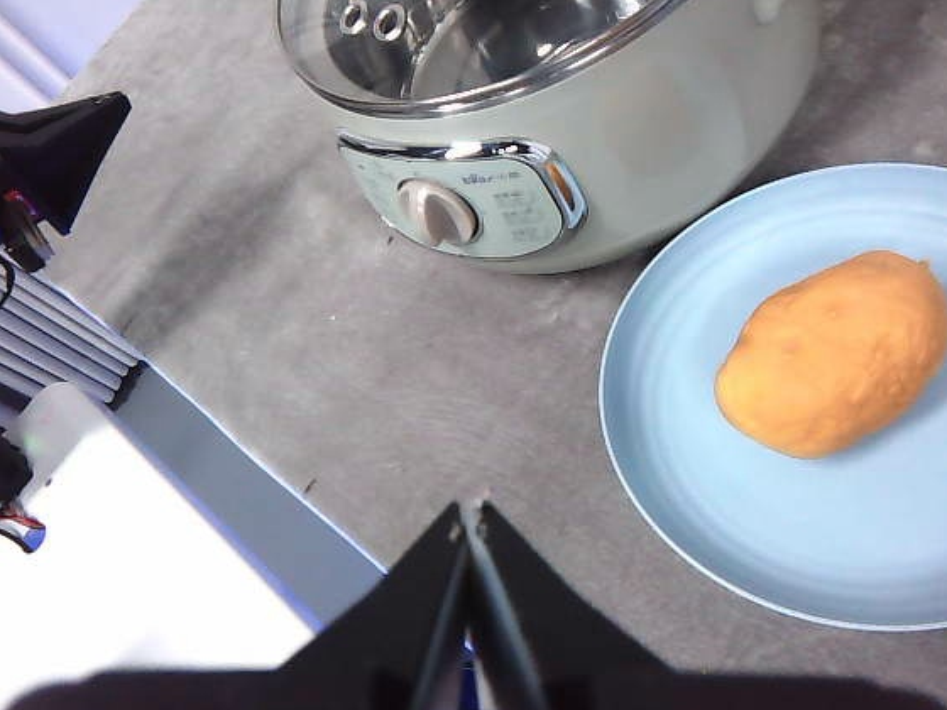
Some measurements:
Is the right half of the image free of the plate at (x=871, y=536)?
No
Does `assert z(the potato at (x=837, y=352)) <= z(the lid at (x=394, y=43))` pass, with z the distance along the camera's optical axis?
Yes
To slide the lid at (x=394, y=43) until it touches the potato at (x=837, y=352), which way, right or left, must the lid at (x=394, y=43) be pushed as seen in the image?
Right
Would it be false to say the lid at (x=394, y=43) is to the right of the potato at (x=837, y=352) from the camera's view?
Yes
